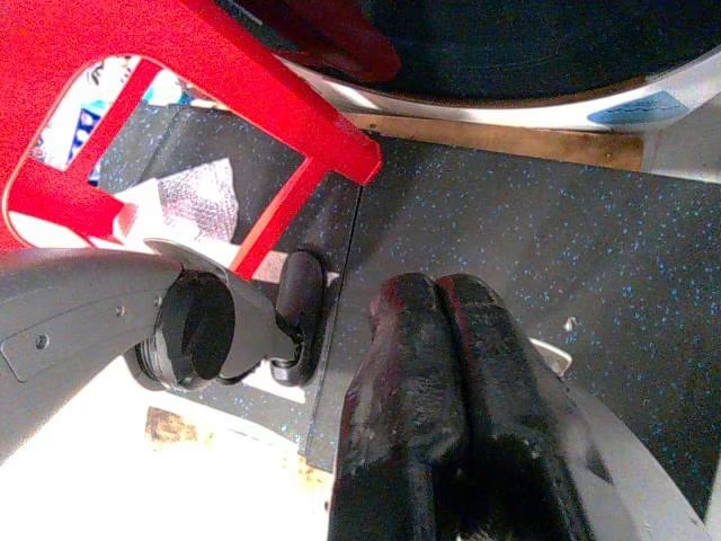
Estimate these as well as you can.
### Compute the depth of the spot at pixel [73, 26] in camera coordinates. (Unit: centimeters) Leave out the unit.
26.5

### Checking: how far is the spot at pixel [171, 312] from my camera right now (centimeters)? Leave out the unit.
27.5

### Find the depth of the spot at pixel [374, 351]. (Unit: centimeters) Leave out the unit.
7.1

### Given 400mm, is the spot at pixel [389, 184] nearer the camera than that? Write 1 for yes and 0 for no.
0

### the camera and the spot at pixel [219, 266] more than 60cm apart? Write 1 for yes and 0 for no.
0

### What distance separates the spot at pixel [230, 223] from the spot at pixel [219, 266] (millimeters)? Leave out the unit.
354

